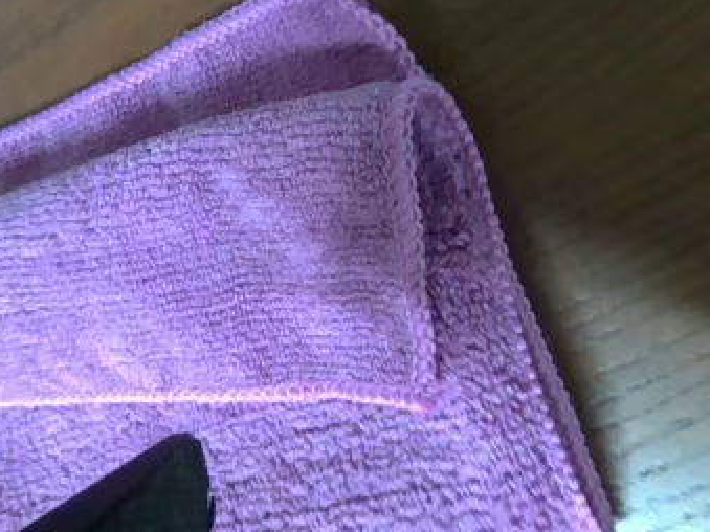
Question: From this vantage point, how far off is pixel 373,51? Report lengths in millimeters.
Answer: 133 millimeters

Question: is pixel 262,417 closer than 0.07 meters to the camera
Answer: nope

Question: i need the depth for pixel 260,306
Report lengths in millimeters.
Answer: 140 millimeters

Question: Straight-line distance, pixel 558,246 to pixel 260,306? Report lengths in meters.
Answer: 0.060 meters

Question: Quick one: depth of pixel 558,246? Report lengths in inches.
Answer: 5.0 inches

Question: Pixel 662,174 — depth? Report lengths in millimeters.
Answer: 116 millimeters

